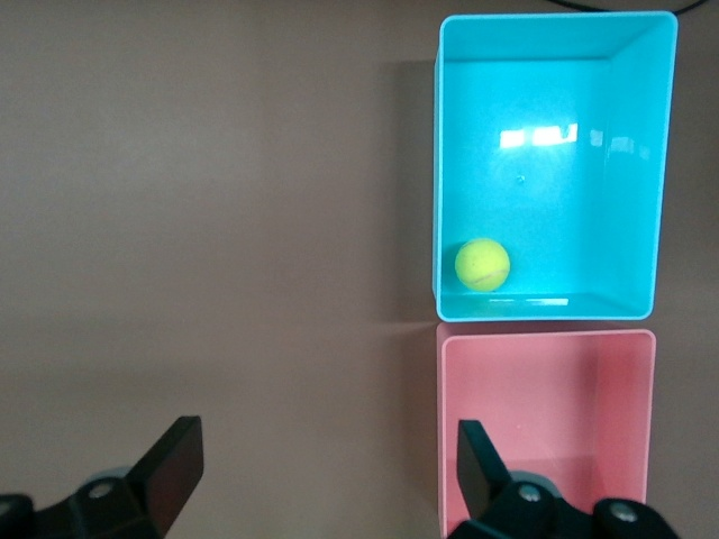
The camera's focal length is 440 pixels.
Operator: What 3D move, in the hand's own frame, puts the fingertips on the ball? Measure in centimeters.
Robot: 15.9 to the right, 3.3 up and 36.0 forward
